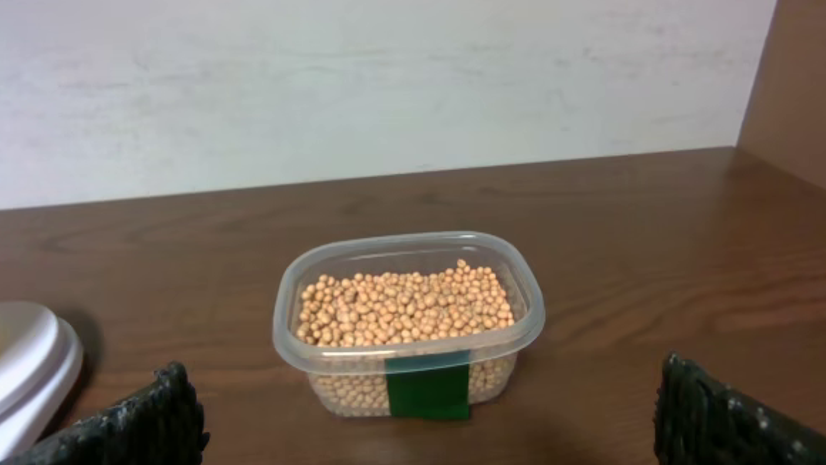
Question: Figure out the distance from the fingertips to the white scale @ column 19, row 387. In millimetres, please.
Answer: about 313 millimetres

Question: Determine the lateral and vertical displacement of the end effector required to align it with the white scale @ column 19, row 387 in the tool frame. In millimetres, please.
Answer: left 247 millimetres, down 124 millimetres

